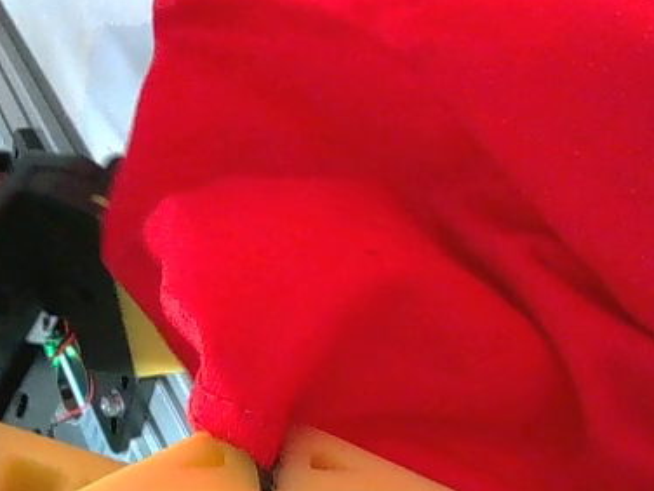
distance camera to point (237,60)	17.0 cm
point (613,349)-to-point (387,122) depth gap	3.6 cm
point (173,67) z distance from camera	17.5 cm
depth of point (108,296)	17.0 cm
which farther point (188,465) or point (635,455)	Point (635,455)
true distance point (188,465) to point (613,349)	7.4 cm
